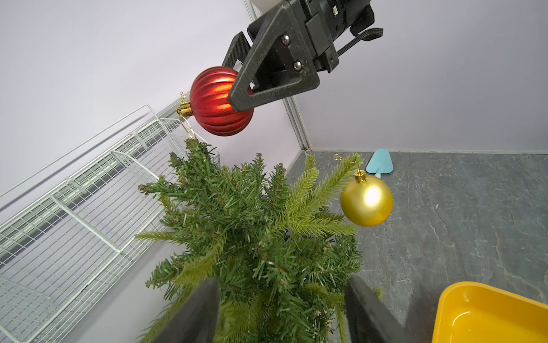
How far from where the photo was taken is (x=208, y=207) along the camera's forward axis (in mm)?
216

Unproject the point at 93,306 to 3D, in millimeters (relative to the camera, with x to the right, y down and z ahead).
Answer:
(-356, 250, 423)

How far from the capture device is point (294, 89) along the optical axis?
179 millimetres

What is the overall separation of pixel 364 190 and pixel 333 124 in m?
0.56

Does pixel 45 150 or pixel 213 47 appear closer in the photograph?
pixel 45 150

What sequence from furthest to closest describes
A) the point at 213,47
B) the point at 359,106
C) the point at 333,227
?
1. the point at 359,106
2. the point at 213,47
3. the point at 333,227

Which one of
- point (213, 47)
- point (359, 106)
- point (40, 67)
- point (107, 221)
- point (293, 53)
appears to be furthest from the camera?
point (359, 106)

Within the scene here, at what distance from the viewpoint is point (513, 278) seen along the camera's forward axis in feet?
1.11

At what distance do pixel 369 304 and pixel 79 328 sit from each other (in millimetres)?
582

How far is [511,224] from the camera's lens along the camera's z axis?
39.1cm

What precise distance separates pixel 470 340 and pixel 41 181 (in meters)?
0.71

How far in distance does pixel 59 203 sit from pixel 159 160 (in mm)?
175

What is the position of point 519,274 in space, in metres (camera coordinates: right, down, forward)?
(0.405, 0.159, 0.338)

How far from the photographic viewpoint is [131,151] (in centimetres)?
43.8

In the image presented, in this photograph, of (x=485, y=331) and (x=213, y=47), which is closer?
(x=485, y=331)

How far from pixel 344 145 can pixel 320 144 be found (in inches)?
3.99

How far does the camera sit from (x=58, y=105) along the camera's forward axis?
359 mm

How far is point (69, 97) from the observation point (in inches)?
14.46

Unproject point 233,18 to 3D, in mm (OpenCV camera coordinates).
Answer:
(-117, -421, 616)

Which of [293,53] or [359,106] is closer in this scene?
[293,53]

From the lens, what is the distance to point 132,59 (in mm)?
432

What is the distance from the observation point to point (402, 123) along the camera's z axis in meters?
0.62

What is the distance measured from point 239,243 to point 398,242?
381 millimetres
